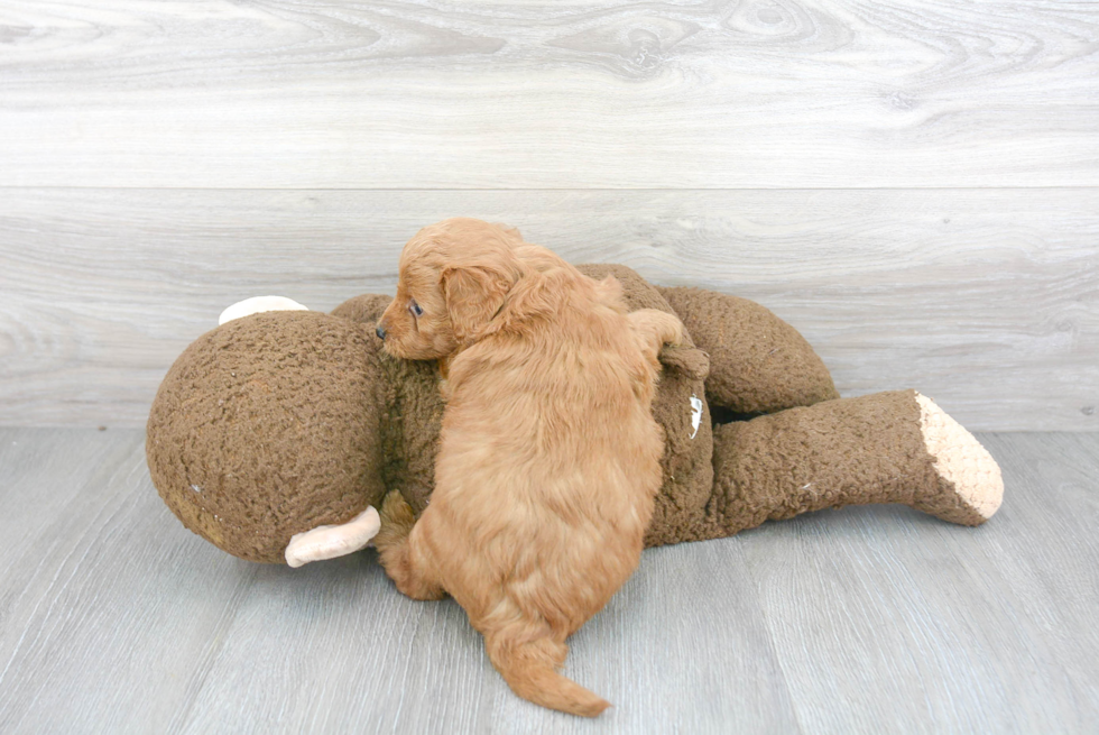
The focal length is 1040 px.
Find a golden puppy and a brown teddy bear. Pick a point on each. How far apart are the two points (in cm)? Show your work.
Golden puppy: pixel (526, 444), depth ~ 63.9 cm
Brown teddy bear: pixel (375, 433), depth ~ 71.5 cm
Offset in the image plane ~ 10.6 cm
Depth offset = 71.5 - 63.9 = 7.6 cm
Total distance = sqrt(offset in the image plane**2 + depth offset**2) = sqrt(10.6**2 + 7.6**2) = 13.0 cm
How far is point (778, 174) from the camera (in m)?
0.838
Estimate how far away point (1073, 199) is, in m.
0.851
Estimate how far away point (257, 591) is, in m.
0.737
